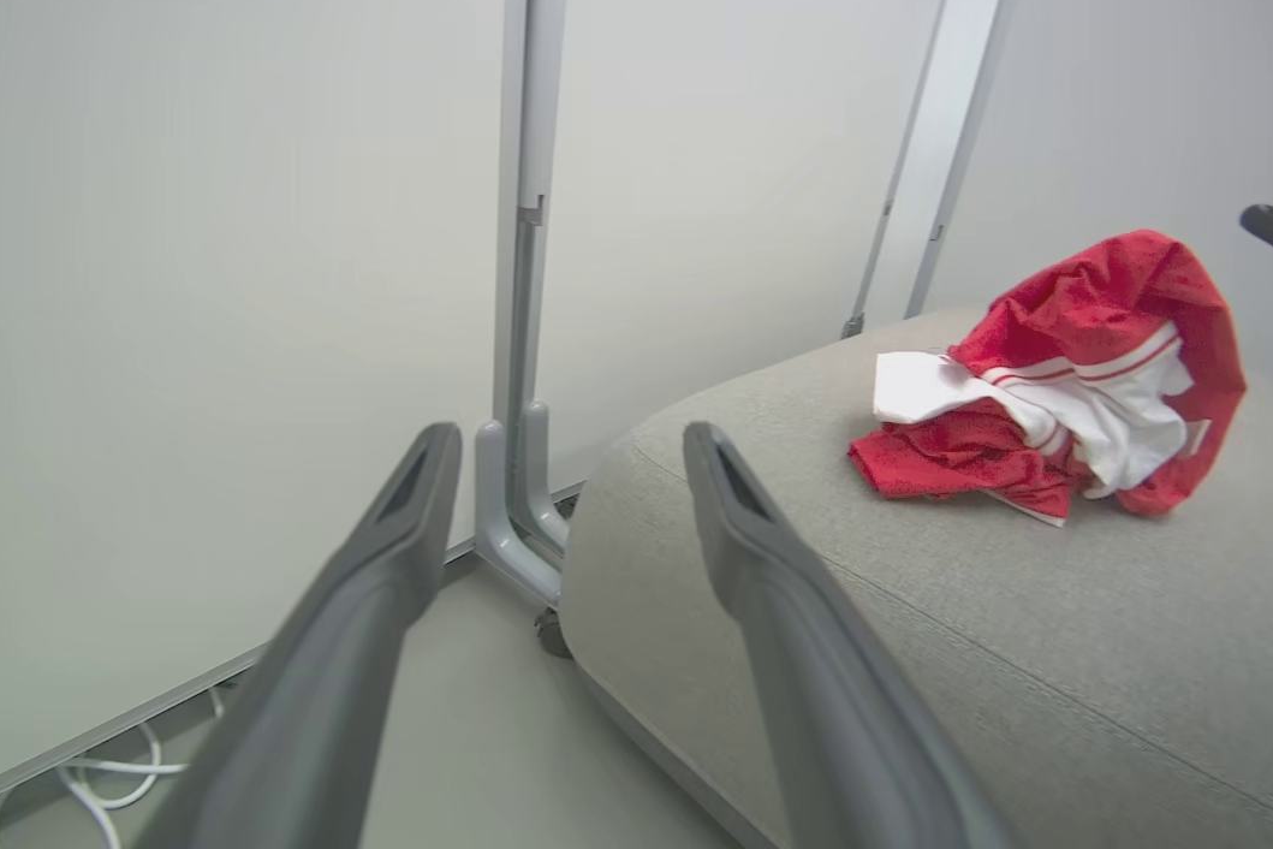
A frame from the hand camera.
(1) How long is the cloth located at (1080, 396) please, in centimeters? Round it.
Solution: 22 centimeters
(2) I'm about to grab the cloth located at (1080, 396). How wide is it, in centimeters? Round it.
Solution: 14 centimeters
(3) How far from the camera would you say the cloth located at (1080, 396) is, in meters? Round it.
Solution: 0.37 meters
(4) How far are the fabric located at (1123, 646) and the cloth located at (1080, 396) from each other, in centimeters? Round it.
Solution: 15 centimeters
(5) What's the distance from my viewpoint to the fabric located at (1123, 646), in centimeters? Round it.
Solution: 30 centimeters
